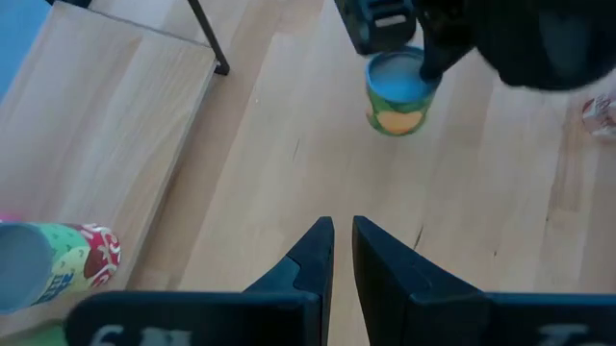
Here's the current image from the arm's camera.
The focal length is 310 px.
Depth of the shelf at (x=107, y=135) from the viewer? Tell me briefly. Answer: The distance between the lens and the shelf at (x=107, y=135) is 326 mm.
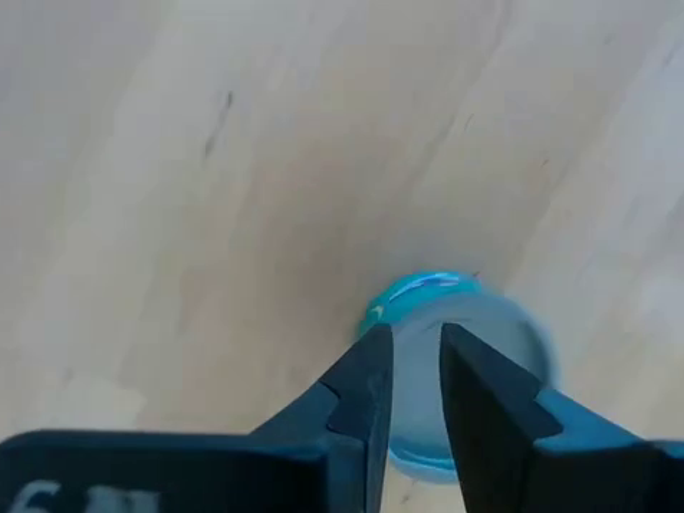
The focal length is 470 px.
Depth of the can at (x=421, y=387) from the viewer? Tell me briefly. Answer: The distance between the lens and the can at (x=421, y=387) is 163 mm.
